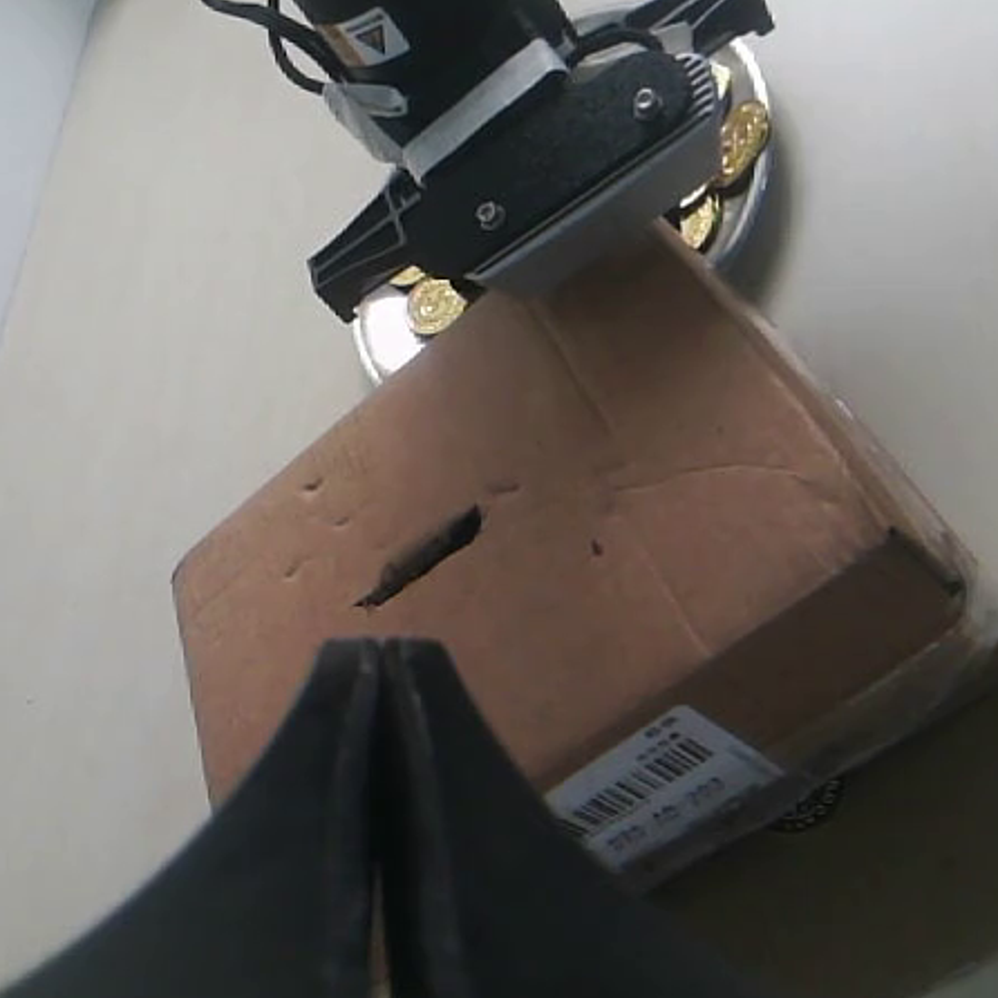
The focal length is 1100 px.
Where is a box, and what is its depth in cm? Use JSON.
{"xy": [600, 493], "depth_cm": 26.8}
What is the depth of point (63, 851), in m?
0.509
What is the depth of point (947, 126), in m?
0.366
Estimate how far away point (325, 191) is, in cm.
58.3
